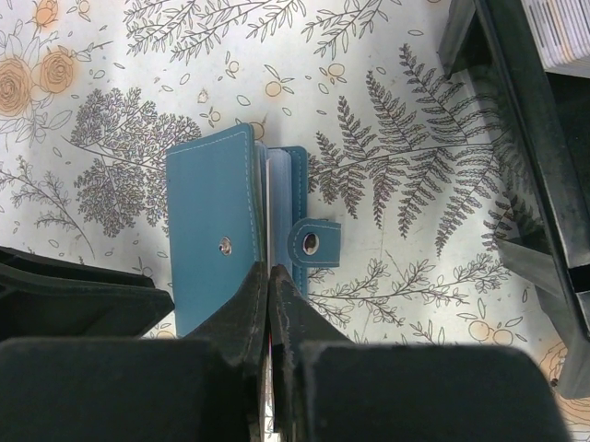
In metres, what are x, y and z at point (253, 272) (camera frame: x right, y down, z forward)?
(-0.014, 0.017, 0.133)

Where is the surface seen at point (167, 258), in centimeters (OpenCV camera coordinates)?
(-7.5, 2.2, 23.0)

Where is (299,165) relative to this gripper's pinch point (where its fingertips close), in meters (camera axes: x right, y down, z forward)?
(0.011, -0.048, 0.050)

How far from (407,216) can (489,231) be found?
0.037 metres

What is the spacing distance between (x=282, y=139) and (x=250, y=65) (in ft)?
0.146

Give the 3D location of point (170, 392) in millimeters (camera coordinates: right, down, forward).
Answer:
(-10, 13, 30)

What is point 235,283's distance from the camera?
0.174 meters

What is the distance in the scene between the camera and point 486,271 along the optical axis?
0.624 feet

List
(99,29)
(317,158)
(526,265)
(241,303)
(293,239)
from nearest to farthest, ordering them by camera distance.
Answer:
(241,303) → (526,265) → (293,239) → (317,158) → (99,29)

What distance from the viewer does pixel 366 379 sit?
3.2 centimetres

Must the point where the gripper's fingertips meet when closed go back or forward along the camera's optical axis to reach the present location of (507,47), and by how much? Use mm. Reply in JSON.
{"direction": "back", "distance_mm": 35}

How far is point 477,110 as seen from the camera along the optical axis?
0.619 ft

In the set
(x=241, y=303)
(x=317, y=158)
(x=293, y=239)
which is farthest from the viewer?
(x=317, y=158)

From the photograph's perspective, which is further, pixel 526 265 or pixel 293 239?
pixel 293 239

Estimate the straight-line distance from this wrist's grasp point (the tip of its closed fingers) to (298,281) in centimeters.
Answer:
5.4

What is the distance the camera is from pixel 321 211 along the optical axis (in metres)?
0.208

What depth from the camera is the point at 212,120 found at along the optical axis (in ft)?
0.723

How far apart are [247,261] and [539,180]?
0.108 m

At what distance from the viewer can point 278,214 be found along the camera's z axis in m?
0.182

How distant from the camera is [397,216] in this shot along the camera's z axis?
7.83 inches

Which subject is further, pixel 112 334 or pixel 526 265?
pixel 112 334

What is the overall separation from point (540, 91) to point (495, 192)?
0.083m

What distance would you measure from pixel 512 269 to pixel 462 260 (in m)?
0.025

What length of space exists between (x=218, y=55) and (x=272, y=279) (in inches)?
5.80

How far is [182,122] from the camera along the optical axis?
8.86 inches

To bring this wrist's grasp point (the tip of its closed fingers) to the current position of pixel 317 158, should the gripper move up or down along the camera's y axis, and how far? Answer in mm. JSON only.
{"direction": "up", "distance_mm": 52}
